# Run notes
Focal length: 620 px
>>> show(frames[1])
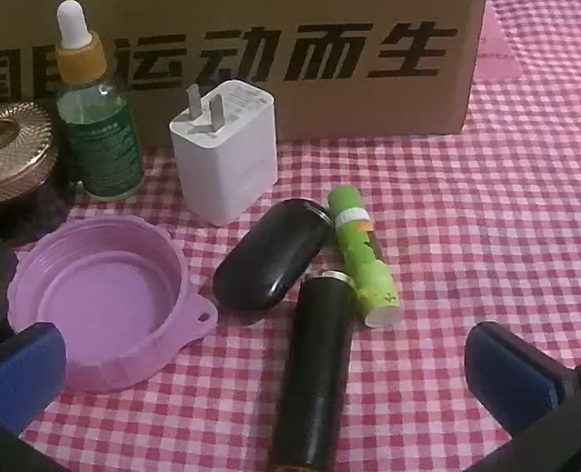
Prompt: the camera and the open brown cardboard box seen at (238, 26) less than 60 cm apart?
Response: yes

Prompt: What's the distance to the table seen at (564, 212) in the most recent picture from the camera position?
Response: 27.0 cm

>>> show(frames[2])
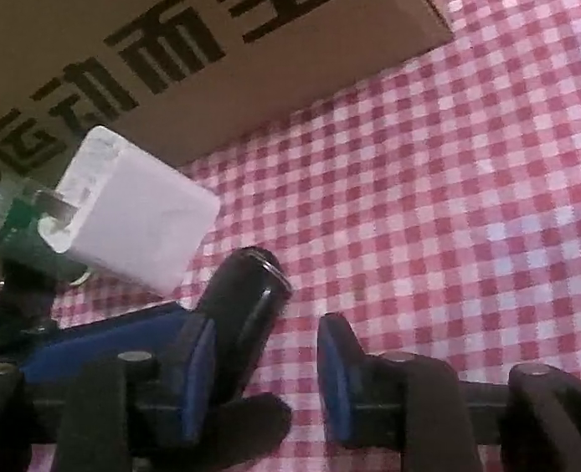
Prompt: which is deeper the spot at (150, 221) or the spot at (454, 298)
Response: the spot at (150, 221)

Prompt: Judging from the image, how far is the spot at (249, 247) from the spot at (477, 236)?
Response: 6.5 cm

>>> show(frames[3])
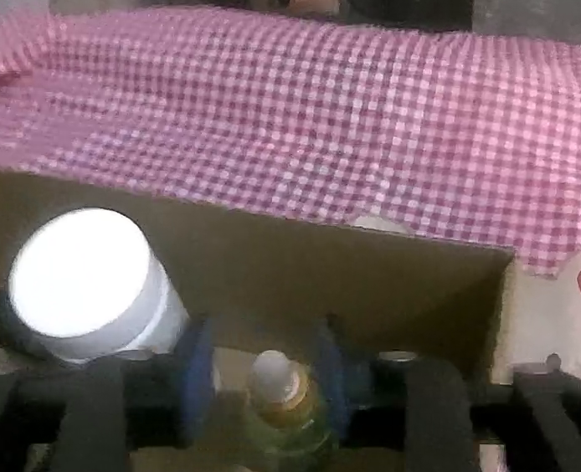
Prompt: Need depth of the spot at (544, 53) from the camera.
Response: 39.7 cm

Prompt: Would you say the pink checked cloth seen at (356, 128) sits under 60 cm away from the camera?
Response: yes

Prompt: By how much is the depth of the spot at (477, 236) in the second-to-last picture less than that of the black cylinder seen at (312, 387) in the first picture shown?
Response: 4.5 cm

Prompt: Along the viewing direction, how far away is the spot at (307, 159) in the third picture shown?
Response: 34.9 cm

